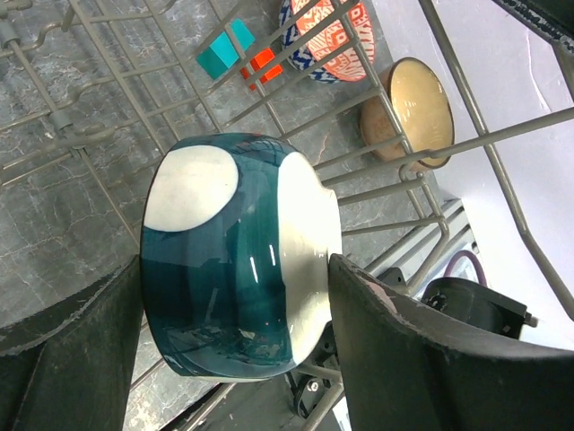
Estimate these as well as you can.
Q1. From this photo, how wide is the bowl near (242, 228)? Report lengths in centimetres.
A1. 6.7

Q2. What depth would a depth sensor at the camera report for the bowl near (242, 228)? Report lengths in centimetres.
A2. 12.5

